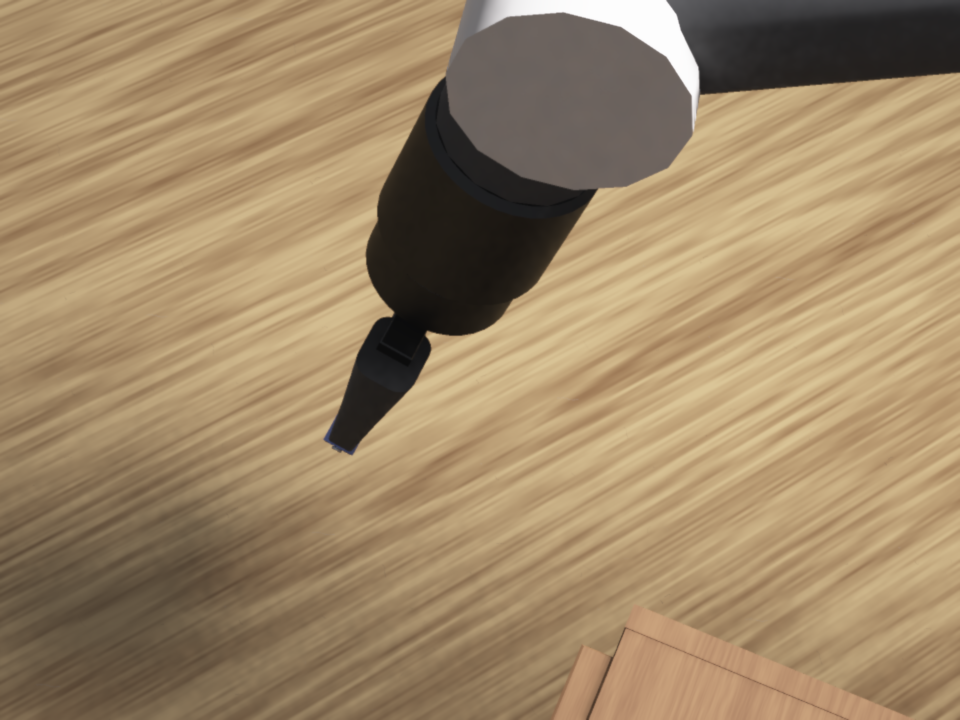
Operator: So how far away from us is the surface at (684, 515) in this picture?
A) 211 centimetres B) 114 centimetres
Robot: B
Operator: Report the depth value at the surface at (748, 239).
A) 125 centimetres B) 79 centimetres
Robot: A
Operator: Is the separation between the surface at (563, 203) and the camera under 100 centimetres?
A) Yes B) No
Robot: A
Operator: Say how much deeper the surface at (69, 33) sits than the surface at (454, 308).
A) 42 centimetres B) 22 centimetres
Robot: A
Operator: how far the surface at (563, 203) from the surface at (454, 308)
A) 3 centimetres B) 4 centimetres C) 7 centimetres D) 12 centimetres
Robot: C
